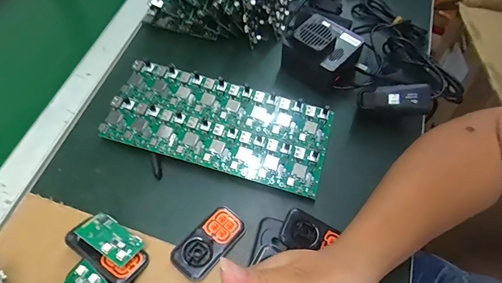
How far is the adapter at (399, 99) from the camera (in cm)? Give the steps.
Edge pixels: (359, 93), (433, 99)
Real size ≈ 8.2 cm
Size in pixels = √((433 − 359)² + (99 − 93)²) = 74 px
Focal length ≈ 360 px
Depth = focal length × real size ÷ size in pixels = 360 × 8.2 ÷ 74 = 39.9 cm
